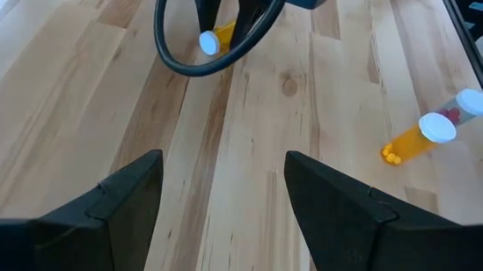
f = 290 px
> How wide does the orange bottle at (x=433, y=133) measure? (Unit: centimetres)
2.5 cm
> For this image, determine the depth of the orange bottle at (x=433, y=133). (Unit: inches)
9.3 in
